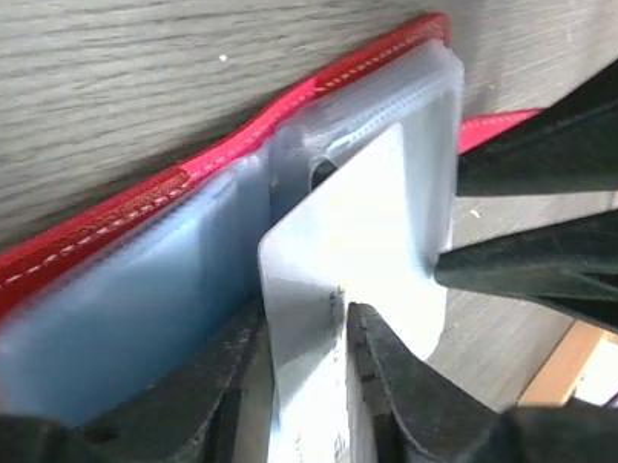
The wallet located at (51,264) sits 105 millimeters from the camera.
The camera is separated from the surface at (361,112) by 145 millimeters.
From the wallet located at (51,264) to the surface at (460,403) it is 66 millimeters.
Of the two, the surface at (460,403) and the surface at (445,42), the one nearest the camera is the surface at (460,403).
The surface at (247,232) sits 136 millimeters from the camera.
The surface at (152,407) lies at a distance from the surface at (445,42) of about 142 millimeters.
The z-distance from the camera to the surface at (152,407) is 85 millimeters.
